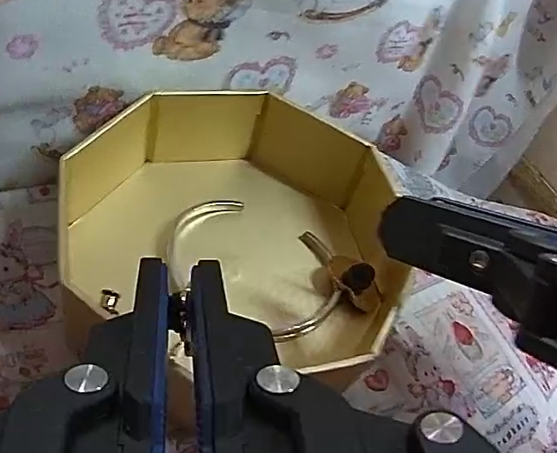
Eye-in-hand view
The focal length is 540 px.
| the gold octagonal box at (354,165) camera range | 0.22 m. |
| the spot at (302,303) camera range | 0.20 m. |
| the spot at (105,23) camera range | 0.16 m. |
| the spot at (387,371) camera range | 0.19 m. |
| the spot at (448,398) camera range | 0.20 m. |
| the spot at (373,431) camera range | 0.08 m. |
